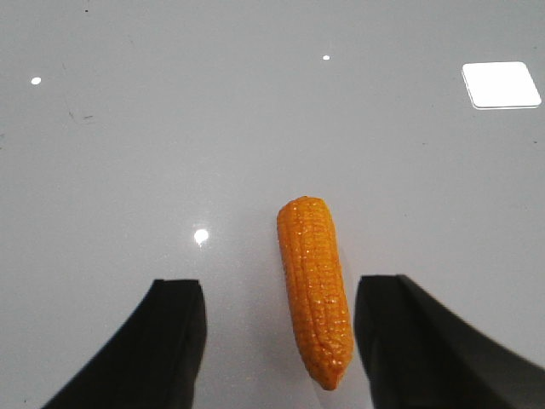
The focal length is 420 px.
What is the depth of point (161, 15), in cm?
56.4
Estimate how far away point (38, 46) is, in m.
0.545
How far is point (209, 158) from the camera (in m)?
0.412
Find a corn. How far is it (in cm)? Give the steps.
Location: (318, 307)
Opposite edges: (300, 198), (332, 389)
Size in the image = √((332 − 300)² + (389 − 198)²) = 194 px
True size ≈ 13.4 cm
Distance from the camera = focal length × true size ÷ size in the image = 420 × 13.4 ÷ 194 = 29.0 cm
